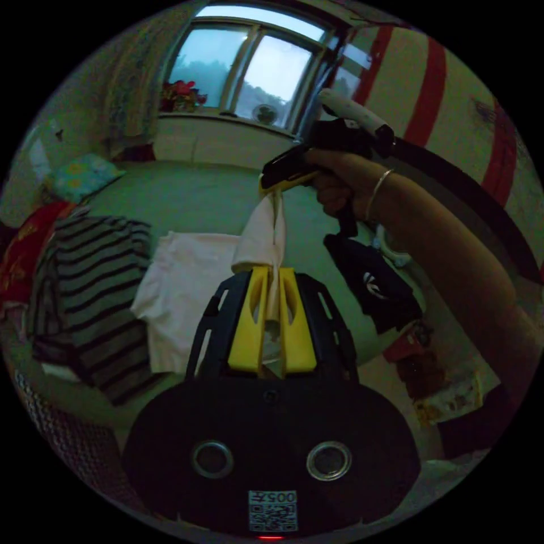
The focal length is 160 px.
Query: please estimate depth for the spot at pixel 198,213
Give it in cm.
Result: 65.9 cm.
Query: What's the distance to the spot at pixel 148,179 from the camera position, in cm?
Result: 79.4 cm.
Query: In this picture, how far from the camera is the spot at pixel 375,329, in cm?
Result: 53.2 cm.
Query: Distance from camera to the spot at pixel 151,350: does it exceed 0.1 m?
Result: Yep.
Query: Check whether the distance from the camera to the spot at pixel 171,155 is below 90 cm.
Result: Nope.
